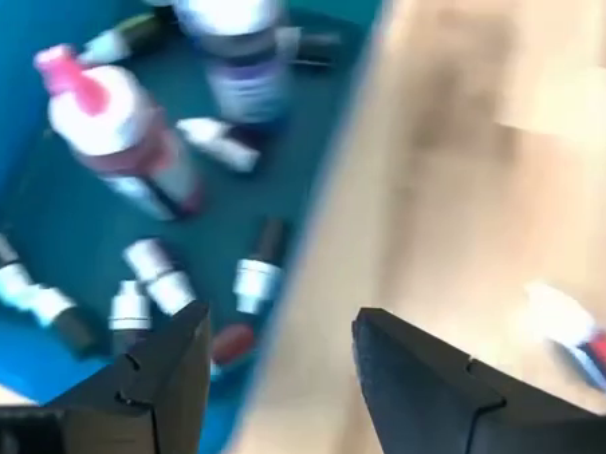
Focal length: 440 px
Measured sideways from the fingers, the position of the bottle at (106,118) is 58 mm left.
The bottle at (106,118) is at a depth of 147 mm.
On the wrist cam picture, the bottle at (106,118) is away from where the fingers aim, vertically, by 46 mm up.
